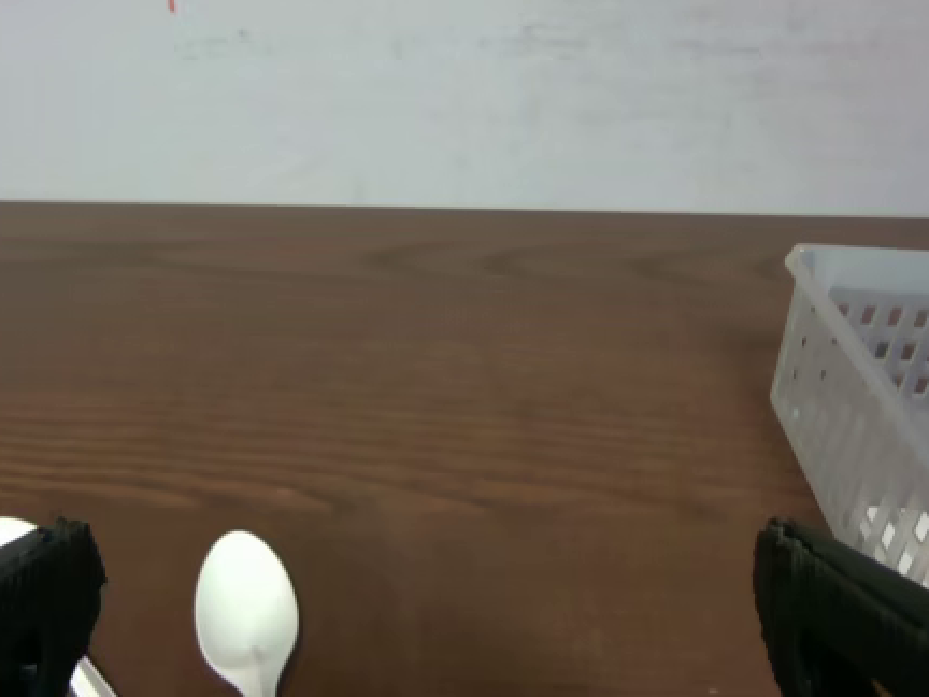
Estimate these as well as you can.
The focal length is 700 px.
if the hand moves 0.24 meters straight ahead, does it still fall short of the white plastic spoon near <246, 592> no
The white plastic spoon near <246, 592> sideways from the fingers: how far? 6.7 centimeters left
